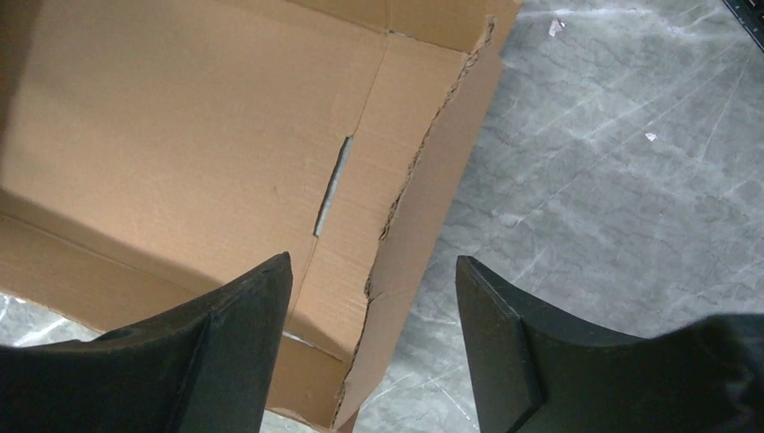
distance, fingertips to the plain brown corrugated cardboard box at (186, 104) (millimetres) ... 159
